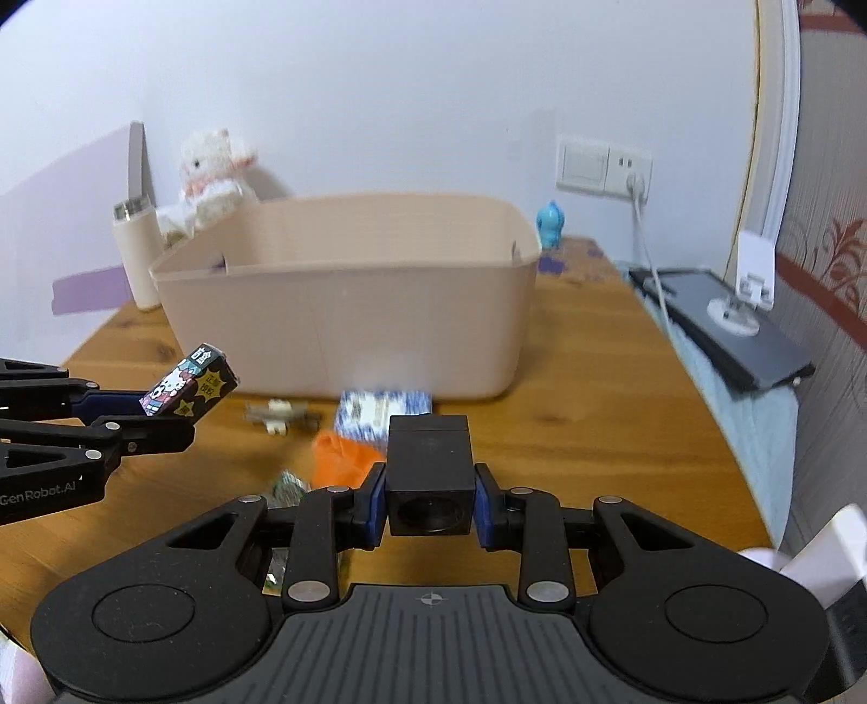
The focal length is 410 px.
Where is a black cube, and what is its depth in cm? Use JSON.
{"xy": [429, 466], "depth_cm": 12.9}
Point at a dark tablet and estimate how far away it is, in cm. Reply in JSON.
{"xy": [726, 336], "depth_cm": 48.0}
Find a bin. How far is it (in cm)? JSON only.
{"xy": [347, 336], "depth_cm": 26.4}
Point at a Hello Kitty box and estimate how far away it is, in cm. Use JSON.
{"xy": [190, 388], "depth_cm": 17.7}
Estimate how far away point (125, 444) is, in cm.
13.7
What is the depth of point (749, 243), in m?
0.441
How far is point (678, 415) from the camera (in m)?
0.301
